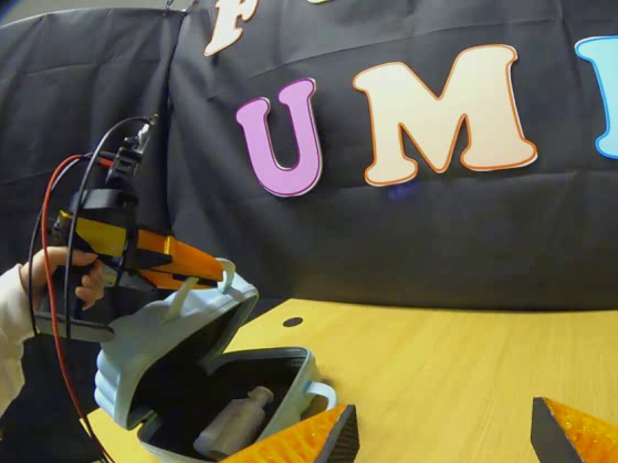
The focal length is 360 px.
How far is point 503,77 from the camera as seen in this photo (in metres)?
0.580

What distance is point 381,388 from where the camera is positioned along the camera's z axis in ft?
1.784

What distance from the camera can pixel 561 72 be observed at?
502 millimetres

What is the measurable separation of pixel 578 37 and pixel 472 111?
1.009ft

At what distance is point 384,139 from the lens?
2.509 ft

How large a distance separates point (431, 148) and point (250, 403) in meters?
0.662

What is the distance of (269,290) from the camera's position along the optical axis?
112.0 cm

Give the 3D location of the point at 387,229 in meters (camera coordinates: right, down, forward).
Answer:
(0.181, -0.006, 0.805)

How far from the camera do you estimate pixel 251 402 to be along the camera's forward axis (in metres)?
0.541

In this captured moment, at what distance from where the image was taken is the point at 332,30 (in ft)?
2.671

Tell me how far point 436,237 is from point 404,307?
234 millimetres

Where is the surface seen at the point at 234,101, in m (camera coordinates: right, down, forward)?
(-0.266, -0.454, 1.042)

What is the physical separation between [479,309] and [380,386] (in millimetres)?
326

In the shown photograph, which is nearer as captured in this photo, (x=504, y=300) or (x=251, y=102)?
(x=504, y=300)

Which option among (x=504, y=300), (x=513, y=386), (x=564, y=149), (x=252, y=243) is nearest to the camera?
(x=513, y=386)

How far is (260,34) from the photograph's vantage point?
38.13 inches

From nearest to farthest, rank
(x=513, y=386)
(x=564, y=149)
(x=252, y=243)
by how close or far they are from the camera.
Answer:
(x=513, y=386) < (x=564, y=149) < (x=252, y=243)

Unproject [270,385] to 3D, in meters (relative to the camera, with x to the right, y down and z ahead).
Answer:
(-0.095, 0.321, 0.622)

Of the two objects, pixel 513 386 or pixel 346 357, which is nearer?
pixel 513 386

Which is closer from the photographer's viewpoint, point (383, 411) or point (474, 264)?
point (383, 411)

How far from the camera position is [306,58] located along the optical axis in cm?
86.7

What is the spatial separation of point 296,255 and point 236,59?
753 millimetres

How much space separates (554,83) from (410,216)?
1.485 feet
